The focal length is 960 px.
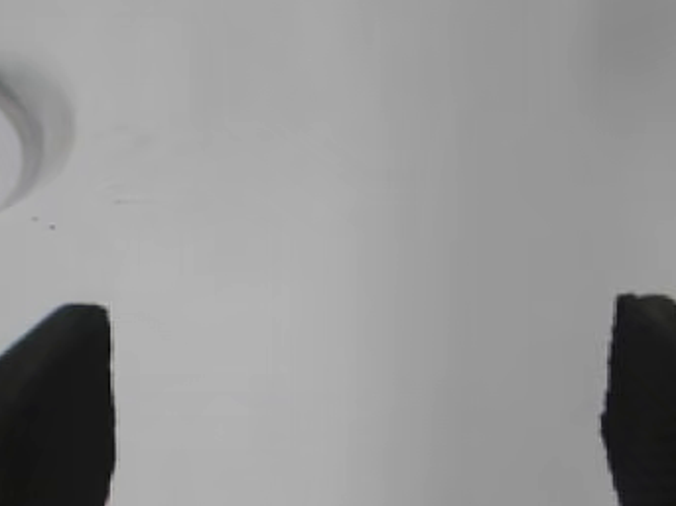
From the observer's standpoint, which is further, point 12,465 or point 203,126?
point 203,126

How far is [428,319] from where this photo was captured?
24.2 cm

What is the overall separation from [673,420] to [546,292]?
14.1 cm

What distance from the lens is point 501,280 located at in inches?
9.41

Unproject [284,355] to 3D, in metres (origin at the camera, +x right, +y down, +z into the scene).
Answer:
(-0.013, 0.025, 0.244)

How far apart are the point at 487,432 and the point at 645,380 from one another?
0.146 m

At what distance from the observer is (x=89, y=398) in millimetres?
113

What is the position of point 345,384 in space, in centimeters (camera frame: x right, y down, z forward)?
(0.2, 3.3, 24.6)

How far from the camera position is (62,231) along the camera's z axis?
23.6 centimetres

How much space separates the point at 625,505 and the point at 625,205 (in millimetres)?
129

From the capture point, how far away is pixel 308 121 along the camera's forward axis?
9.00 inches

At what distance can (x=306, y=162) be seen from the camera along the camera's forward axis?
23.1 centimetres

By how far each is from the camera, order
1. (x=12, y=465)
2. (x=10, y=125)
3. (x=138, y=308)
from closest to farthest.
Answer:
(x=12, y=465)
(x=10, y=125)
(x=138, y=308)

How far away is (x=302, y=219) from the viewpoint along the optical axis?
0.771 feet

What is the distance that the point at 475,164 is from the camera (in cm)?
23.1

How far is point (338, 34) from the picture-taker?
223mm

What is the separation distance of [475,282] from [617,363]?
0.121 meters

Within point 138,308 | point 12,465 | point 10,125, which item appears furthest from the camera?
point 138,308

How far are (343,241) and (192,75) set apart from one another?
0.054 m

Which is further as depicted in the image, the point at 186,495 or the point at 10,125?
the point at 186,495

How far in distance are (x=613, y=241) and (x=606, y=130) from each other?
0.028 metres

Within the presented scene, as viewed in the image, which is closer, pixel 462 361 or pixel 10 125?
pixel 10 125

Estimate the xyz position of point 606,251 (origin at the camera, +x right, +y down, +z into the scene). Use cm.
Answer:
(6.6, 0.0, 23.7)
